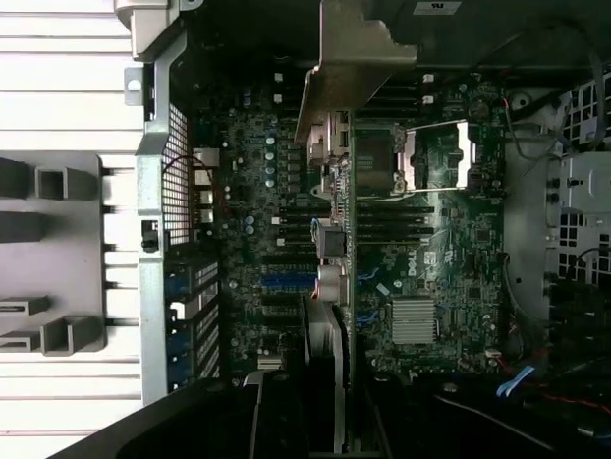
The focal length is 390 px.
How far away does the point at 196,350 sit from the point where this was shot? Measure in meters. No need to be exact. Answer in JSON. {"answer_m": 0.29}
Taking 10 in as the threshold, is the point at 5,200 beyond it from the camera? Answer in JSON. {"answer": true}
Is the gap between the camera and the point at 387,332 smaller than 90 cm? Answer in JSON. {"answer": true}
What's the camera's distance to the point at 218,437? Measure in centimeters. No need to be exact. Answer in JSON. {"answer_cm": 10}
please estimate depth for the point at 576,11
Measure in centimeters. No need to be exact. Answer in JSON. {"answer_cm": 28}
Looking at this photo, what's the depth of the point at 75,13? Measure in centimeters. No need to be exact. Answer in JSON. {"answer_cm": 40}
